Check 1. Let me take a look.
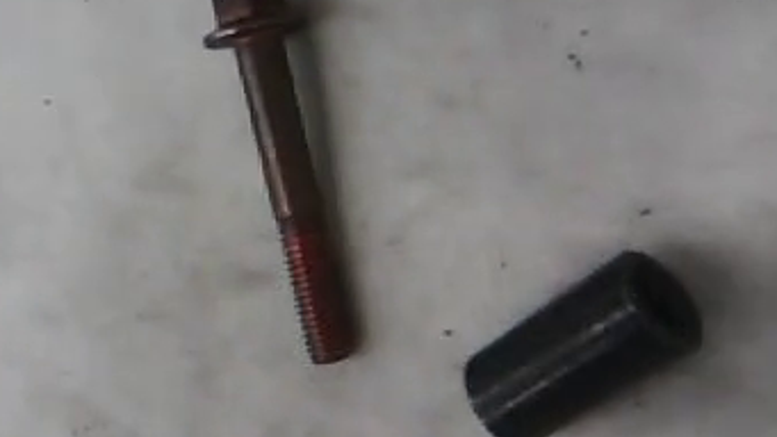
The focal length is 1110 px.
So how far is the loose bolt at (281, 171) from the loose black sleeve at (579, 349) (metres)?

0.069 m

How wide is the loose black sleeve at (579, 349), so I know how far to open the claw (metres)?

0.017 m

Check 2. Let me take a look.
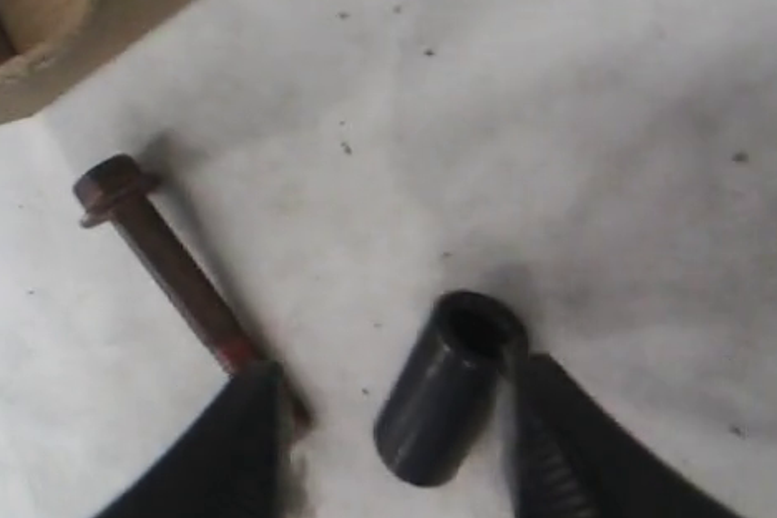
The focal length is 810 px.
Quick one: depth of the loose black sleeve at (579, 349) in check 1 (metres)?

0.167 m

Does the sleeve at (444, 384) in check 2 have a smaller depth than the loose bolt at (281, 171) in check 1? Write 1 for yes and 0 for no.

1

